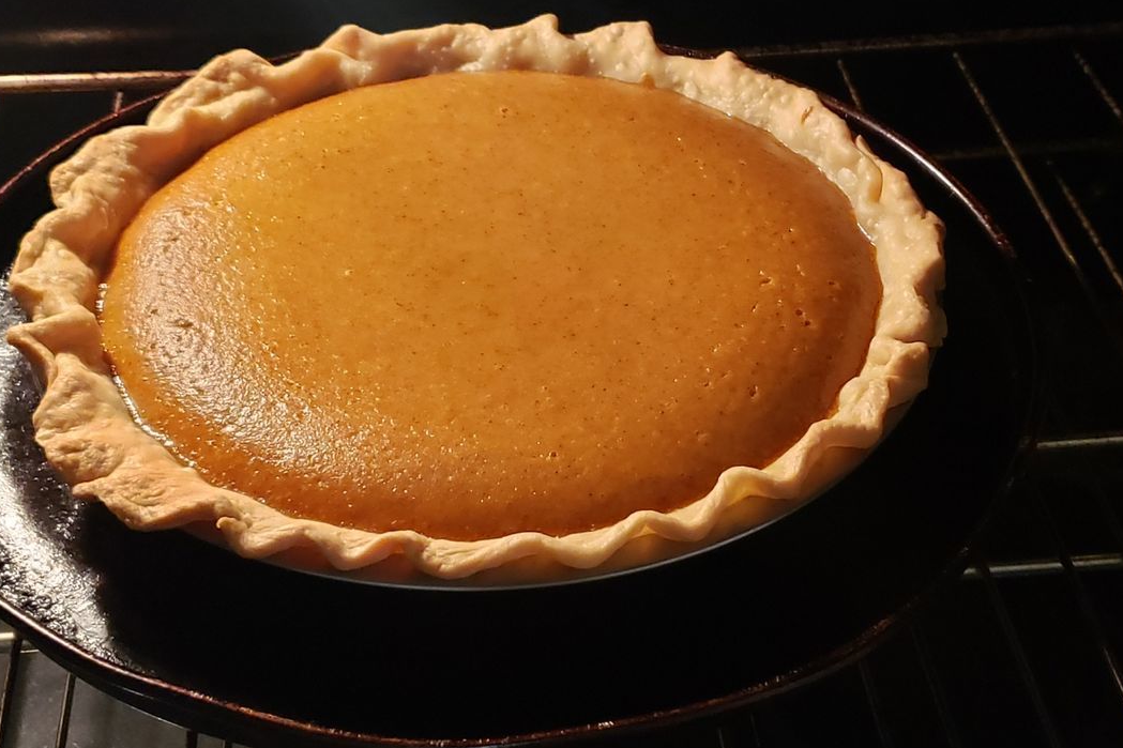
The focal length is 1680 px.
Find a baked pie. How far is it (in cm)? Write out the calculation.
Position in the image: (475, 304)
Edges: (16, 332), (941, 284)
Size in pixels = √((941 - 16)² + (332 - 284)²) = 926 px
Actual size ≈ 25.6 cm
Distance from the camera = focal length · actual size / size in pixels = 1680 · 25.6 / 926 = 46.4 cm
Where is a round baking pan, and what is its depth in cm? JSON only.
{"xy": [423, 635], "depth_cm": 41.7}
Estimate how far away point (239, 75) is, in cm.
55.0
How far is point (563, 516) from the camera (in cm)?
42.0
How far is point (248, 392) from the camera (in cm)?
44.3
